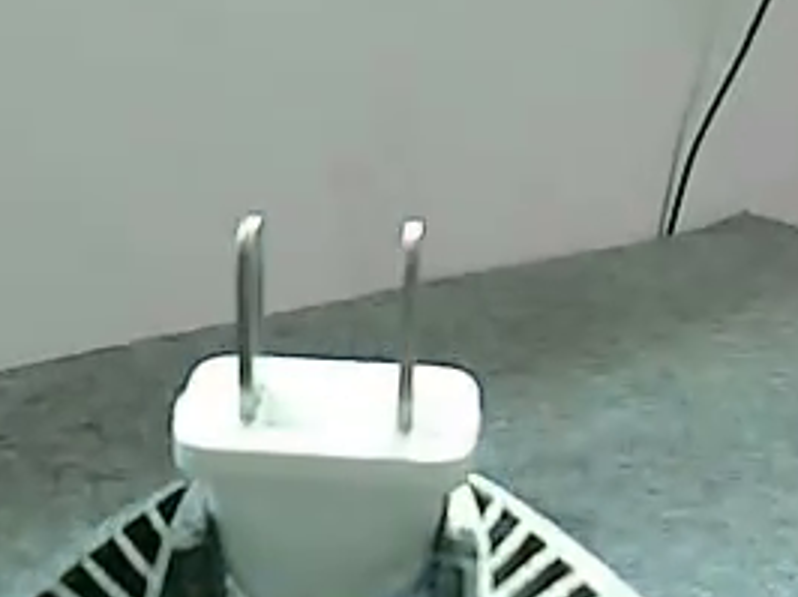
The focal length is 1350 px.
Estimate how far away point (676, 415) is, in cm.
51.4
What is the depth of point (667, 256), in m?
0.697
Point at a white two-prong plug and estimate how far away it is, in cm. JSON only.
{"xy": [325, 463], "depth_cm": 12.0}
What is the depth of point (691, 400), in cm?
53.0
